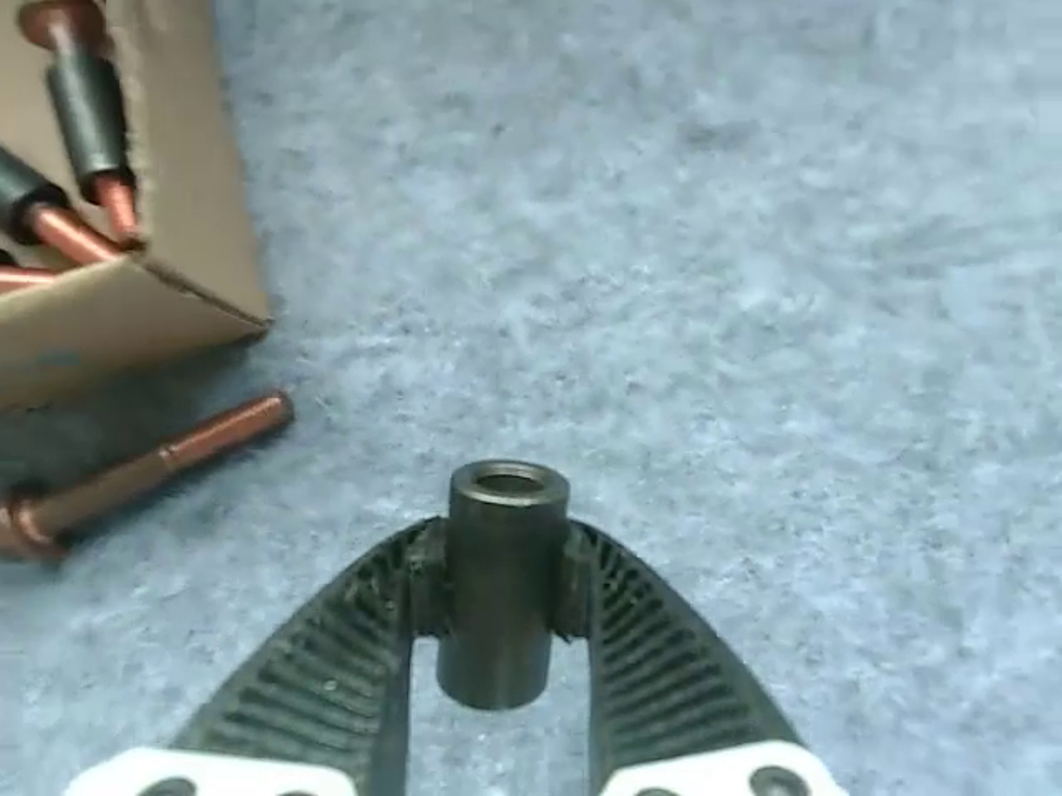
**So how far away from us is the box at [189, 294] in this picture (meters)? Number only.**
0.155

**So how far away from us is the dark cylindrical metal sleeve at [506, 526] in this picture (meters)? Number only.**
0.109

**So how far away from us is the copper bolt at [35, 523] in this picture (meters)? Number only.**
0.175

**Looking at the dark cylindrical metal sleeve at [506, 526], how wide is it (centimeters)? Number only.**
1.6

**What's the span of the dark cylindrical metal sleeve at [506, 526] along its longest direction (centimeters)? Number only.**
3.9

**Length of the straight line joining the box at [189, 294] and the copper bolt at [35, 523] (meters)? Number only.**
0.071

